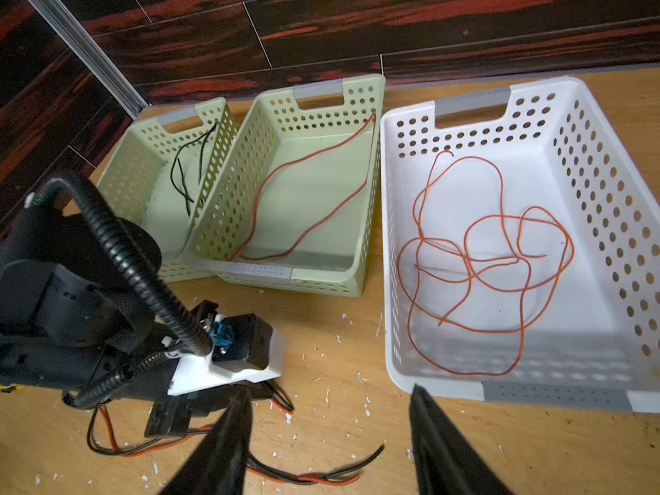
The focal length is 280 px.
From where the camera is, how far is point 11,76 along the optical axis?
552mm

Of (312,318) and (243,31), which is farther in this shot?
(243,31)

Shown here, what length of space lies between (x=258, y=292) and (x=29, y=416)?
1.137 feet

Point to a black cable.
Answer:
(180, 171)

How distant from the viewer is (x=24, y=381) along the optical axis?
0.18 m

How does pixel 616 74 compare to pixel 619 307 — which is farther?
pixel 616 74

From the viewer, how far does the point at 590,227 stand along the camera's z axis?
27.9cm

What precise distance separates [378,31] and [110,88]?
70.3cm

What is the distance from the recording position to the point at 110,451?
1.048 feet

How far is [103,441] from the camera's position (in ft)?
1.07

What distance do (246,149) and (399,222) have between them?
0.25 metres

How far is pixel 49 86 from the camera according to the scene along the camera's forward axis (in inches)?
23.88

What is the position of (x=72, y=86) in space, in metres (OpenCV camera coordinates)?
(-0.609, -0.357, 0.643)

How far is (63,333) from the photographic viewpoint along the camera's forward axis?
0.525ft

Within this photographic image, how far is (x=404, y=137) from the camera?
360 millimetres

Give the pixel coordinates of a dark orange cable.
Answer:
[328, 216]

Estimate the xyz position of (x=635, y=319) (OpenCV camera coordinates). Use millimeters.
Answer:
(251, 56, 230)

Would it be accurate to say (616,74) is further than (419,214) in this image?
Yes

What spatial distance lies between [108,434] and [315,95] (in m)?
0.50
